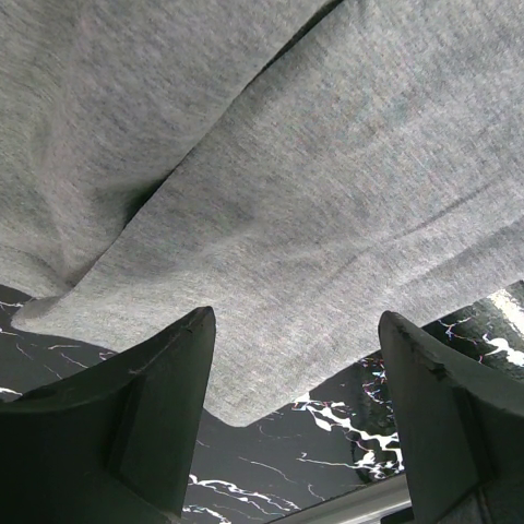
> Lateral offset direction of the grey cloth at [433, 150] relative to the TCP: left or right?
right
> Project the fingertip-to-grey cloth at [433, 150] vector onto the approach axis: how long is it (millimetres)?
approximately 41 millimetres
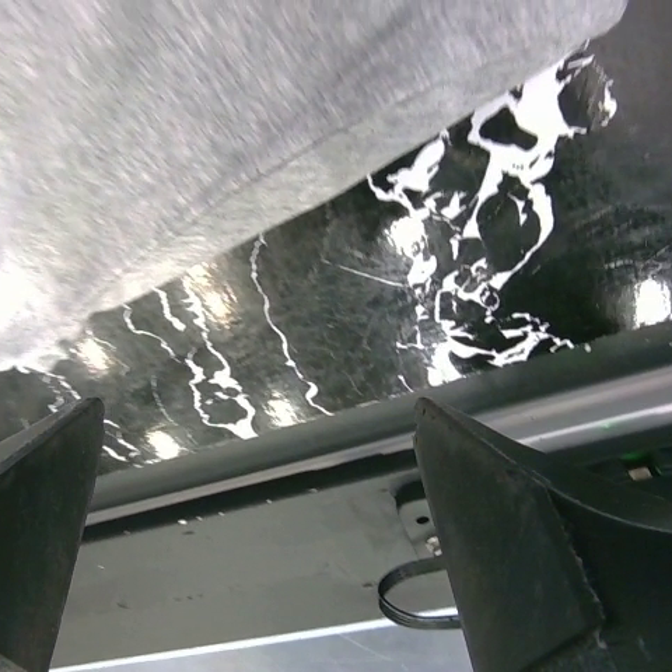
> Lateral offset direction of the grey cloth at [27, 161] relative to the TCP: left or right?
left
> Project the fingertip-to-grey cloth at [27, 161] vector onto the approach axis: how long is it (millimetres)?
approximately 77 millimetres
